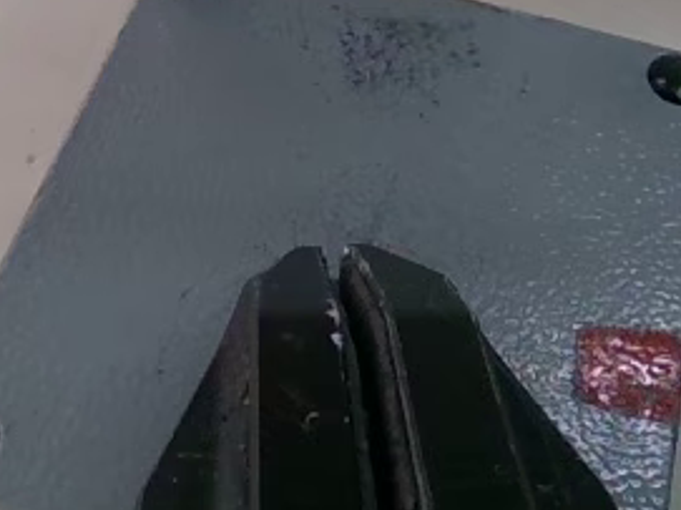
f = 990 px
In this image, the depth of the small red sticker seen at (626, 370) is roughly 105 millimeters.
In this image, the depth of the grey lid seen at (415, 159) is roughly 114 millimeters.
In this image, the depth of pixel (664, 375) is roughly 105 millimeters.
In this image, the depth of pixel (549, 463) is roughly 69 millimeters.
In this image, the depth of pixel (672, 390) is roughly 104 millimeters.
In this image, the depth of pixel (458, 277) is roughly 108 millimeters.
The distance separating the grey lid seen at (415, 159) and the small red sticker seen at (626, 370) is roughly 32 millimeters.
